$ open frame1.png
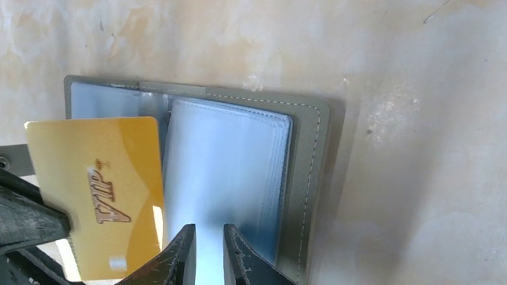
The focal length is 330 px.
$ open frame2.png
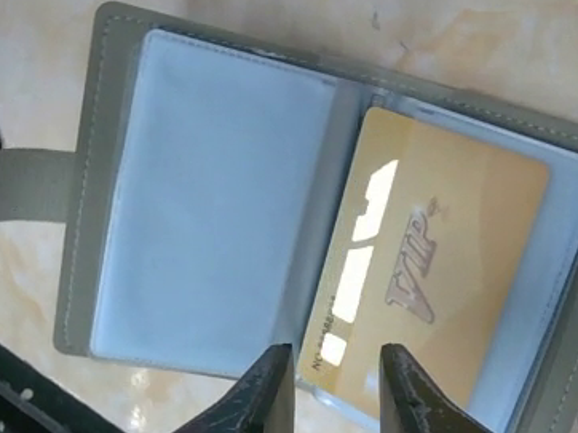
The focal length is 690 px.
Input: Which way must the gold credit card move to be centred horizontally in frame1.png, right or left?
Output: right
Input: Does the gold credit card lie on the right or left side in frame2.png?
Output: right
